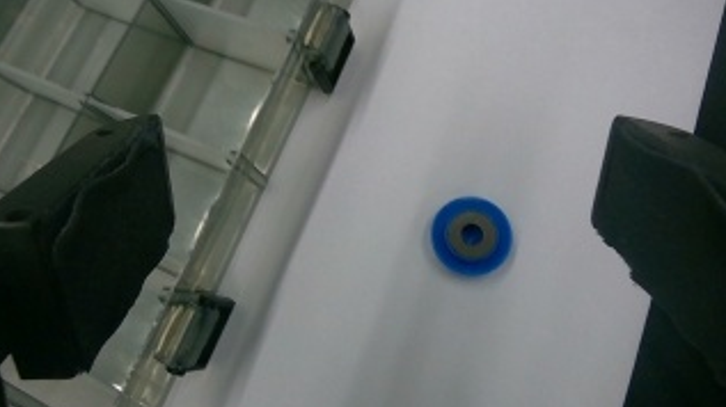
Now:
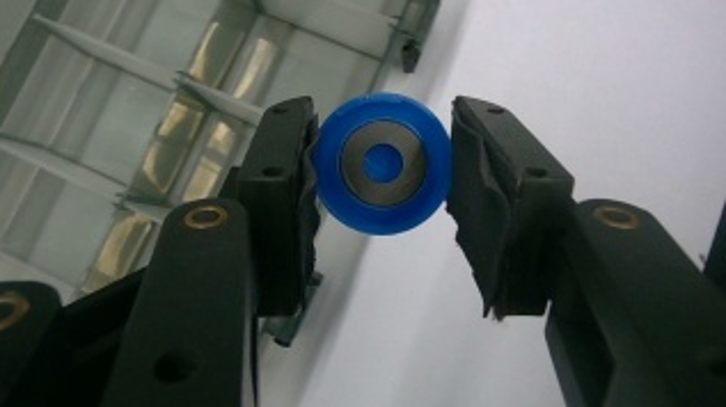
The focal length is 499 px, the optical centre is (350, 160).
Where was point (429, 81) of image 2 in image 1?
[352, 100]
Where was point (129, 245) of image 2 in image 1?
hidden
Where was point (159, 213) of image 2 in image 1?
hidden
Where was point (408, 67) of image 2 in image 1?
[327, 87]
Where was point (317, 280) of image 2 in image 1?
[226, 307]
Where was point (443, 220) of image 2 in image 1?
[364, 242]
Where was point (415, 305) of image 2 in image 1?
[334, 334]
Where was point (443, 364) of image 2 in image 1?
[364, 401]
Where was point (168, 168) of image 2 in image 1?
hidden
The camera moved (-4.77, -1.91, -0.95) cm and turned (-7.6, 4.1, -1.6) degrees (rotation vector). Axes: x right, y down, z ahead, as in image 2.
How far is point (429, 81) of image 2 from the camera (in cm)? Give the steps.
Match in image 1: (352, 100)
Lens distortion: small
Without the rotation = (352, 100) rotated by (7.6, -4.1, 1.6) degrees = (318, 31)
Shift in x = 318 - 429 = -111 px
Pixels from centre = 318 - 350 = -32 px
Depth = (focal length * move right - pixels from centre * move ahead) / shift = (499 * (-4.77) - (-32) * (-0.95)) / (-111) = (-2380.23 - 30.4) / (-111) = -2410.63 / (-111) = 21.7 cm
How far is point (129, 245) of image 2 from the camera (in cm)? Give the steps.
Match in image 1: hidden, so can't triangulate
Depth ≈ 19.3 cm
